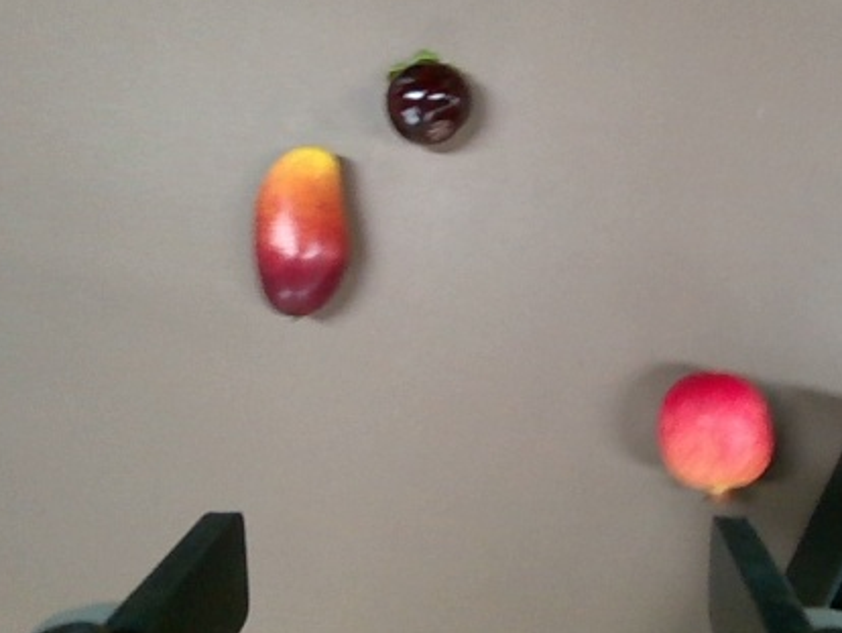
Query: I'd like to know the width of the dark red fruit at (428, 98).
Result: 5.8 centimetres
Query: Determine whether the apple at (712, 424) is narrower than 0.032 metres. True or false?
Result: False
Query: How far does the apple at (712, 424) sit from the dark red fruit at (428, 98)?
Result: 28.6 centimetres
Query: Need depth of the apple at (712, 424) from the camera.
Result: 50.0 centimetres
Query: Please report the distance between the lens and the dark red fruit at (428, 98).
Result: 53.9 centimetres
